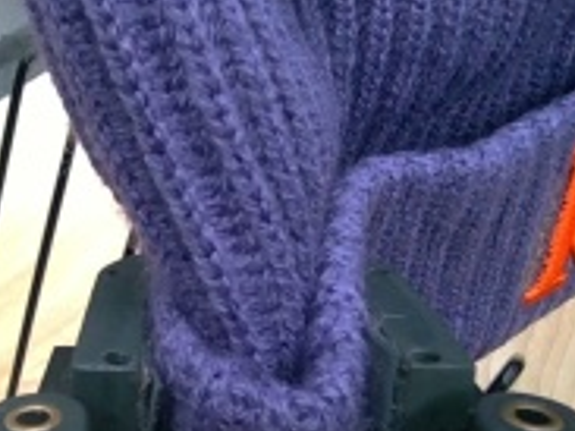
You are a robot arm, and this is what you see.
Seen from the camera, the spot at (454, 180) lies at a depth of 4 in.
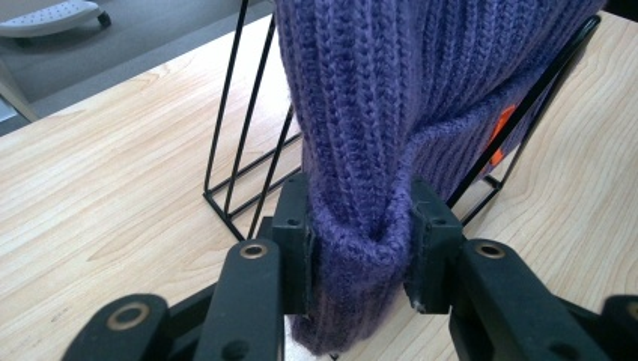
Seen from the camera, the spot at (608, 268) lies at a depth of 9 in.
